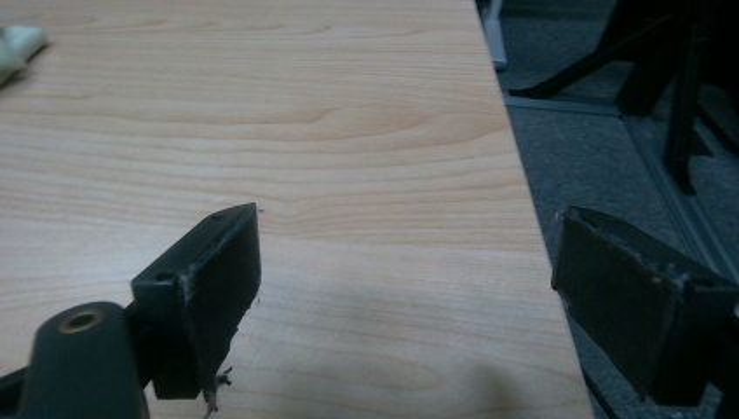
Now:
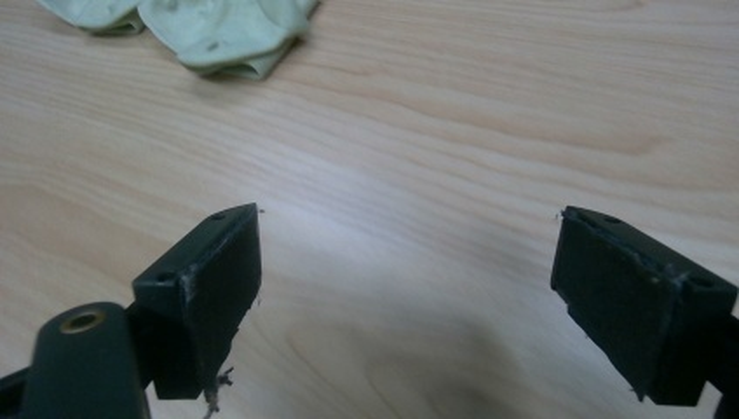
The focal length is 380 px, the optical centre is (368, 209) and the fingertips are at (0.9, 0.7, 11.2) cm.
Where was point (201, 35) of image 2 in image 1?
out of view
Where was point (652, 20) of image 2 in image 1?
[336, 36]
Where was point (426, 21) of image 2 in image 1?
[153, 53]
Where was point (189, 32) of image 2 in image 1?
out of view
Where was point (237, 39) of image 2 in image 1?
out of view
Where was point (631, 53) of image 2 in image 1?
[318, 58]
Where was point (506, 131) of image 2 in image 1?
[212, 122]
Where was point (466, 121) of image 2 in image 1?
[177, 120]
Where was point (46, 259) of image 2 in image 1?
out of view
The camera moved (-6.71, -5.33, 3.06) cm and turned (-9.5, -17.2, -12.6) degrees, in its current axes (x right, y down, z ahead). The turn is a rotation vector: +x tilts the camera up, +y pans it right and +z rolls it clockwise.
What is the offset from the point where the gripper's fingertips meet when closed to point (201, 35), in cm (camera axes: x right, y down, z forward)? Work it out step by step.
Match in image 1: out of view, so can't triangulate
Estimated depth ≈ 21.2 cm
Right of the camera = (x - centre x) × depth / focal length = (201 - 368) × 21.2 / 380 = -9.3 cm
Down from the camera = (y - centre y) × depth / focal length = (35 - 209) × 21.2 / 380 = -9.7 cm
Offset = (right, down, depth) - fingertips = (-9.3, -9.7, 21.2) - (0.9, 0.7, 11.2) = (-10.2, -10.4, 10.0) cm
Between the fingers? no
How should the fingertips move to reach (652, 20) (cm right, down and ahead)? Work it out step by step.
Match in image 1: (336, 36)
Lens distortion: small
Without the rotation = (336, 36) rotated by (9.5, 17.2, 12.6) degrees = (506, -45)
Shift in x = 506 - 652 = -146 px
Pixels from centre = 506 - 368 = 138 px
Depth = (focal length × move right - pixels from centre × move ahead) / shift = (380 × (-6.71) - 138 × 3.06) / (-146) = (-2549.8 - 422.28) / (-146) = -2972.08 / (-146) = 20.4 cm
Right of the camera ≈ 15.4 cm
Down from the camera ≈ -10.3 cm
Offset = (right, down, depth) - fingertips = (15.4, -10.3, 20.4) - (0.9, 0.7, 11.2) = (14.5, -11.0, 9.2) cm
Between the fingers? no
